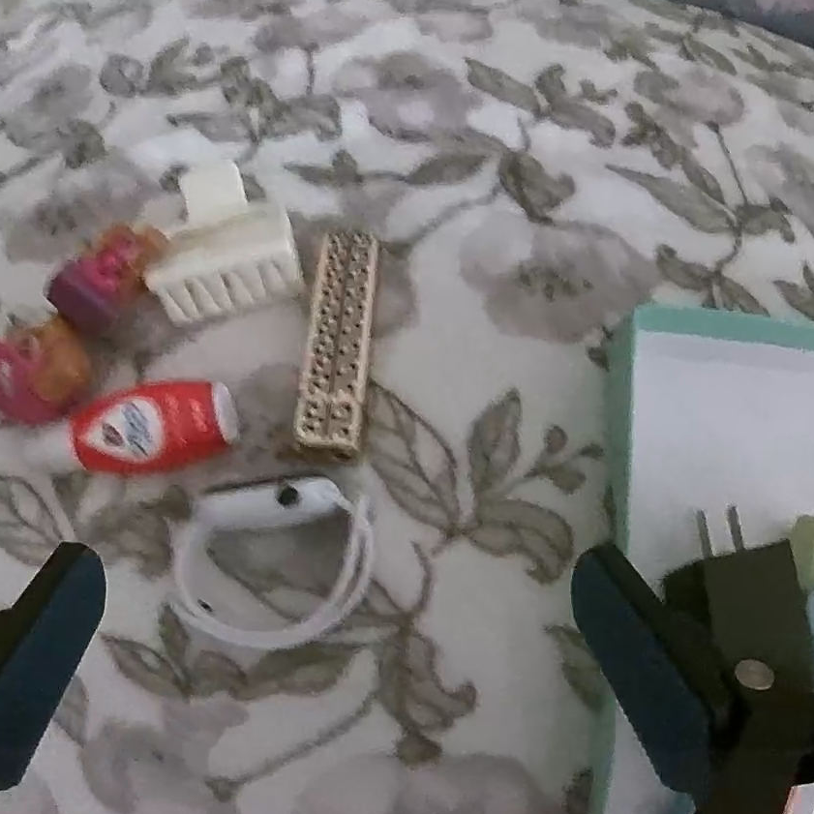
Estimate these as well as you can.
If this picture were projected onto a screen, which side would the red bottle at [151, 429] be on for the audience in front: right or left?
left
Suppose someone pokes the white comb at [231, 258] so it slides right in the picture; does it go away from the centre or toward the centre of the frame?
toward the centre
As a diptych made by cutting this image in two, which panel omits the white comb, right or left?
right
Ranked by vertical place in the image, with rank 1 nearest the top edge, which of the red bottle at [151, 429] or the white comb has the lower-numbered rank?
the white comb
